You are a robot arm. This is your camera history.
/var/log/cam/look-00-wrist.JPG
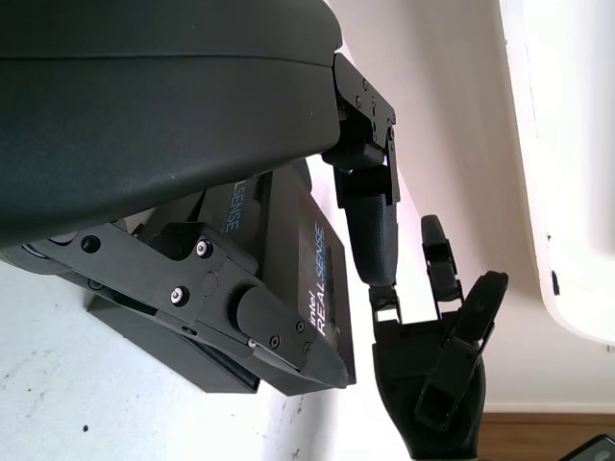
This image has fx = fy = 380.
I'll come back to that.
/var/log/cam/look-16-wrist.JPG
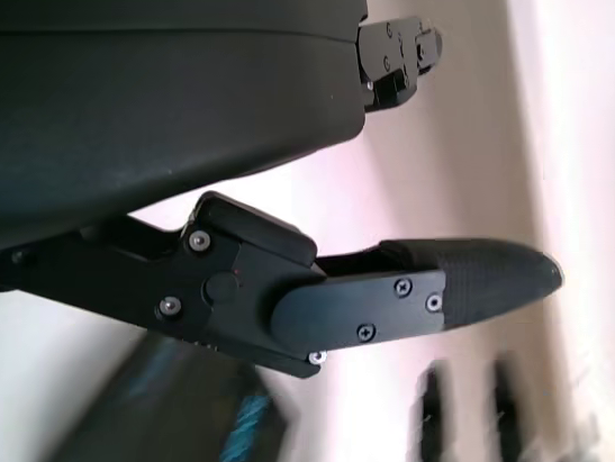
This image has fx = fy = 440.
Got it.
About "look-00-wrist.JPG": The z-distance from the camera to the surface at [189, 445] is 214 mm.
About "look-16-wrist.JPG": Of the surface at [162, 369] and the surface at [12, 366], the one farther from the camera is the surface at [162, 369].
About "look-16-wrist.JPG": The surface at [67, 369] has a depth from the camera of 163 mm.
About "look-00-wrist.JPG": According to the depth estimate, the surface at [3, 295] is 142 mm from the camera.
